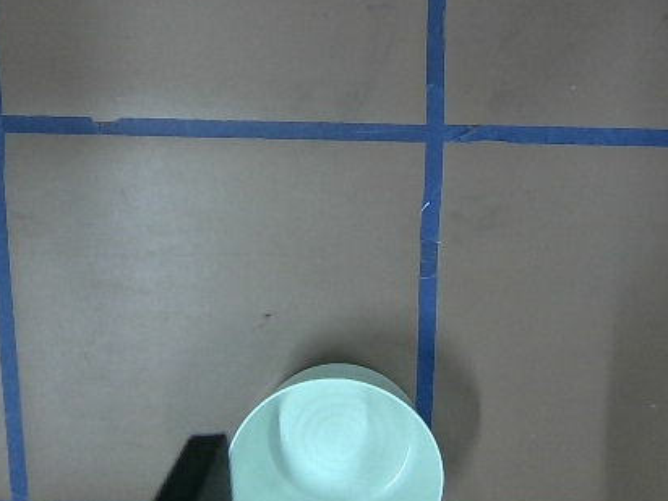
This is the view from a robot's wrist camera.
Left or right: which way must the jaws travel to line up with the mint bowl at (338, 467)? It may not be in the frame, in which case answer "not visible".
Left.
